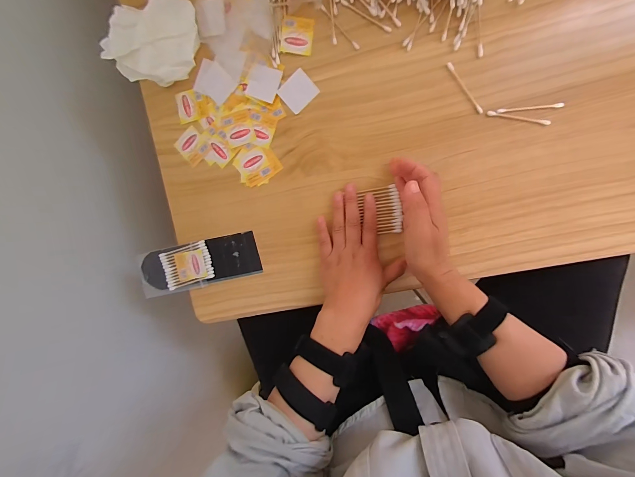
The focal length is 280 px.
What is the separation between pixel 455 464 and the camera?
0.198 metres

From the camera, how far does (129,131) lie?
1.910 feet

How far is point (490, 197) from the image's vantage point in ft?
1.127

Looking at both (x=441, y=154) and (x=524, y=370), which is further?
(x=441, y=154)

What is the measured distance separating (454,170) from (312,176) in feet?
0.580

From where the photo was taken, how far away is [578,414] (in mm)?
215

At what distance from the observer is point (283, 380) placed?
11.68 inches

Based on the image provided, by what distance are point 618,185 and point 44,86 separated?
0.758 meters

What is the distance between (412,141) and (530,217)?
17.2 cm

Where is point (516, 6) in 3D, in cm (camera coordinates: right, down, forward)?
(22.9, -26.6, 32.2)

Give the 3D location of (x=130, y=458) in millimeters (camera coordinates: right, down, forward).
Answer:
(-289, 338, 432)

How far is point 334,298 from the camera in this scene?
32.6cm

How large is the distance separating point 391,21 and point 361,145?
0.148 m

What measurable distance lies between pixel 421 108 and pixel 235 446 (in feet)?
1.344

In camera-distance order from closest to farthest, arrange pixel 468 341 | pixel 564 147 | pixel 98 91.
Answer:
pixel 468 341 < pixel 564 147 < pixel 98 91

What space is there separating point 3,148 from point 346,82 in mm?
376

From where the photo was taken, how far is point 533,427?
23.1cm

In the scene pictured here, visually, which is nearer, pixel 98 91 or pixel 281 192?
pixel 281 192

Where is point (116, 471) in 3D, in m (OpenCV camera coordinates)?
(-0.294, 0.340, 0.409)

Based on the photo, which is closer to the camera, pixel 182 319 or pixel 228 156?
pixel 228 156

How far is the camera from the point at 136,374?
0.441 m

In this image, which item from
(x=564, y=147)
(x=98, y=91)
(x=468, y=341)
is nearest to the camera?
(x=468, y=341)

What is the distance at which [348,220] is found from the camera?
0.351 m
